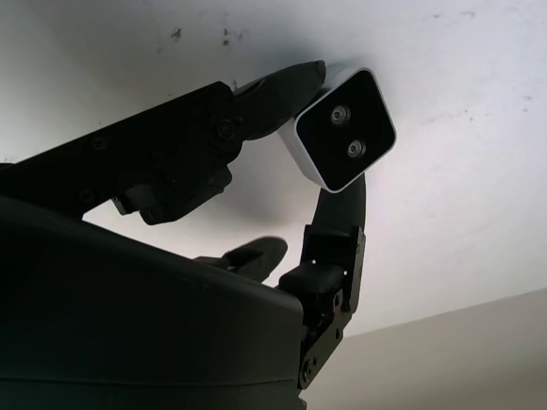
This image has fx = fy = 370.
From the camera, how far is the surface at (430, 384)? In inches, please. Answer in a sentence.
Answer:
Its depth is about 24.5 in.
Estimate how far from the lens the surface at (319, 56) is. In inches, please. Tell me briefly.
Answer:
6.5 in or so.
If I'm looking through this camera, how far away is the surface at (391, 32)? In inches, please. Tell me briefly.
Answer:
6.4 in or so.
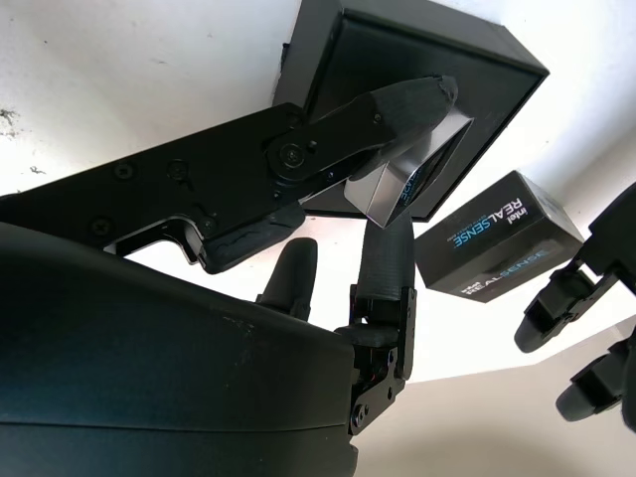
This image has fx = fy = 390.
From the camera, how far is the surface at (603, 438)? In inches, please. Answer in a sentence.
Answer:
Its depth is about 35.2 in.
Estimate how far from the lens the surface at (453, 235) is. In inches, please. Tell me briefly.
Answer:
10.8 in or so.
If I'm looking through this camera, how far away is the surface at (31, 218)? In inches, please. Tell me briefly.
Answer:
2.6 in or so.
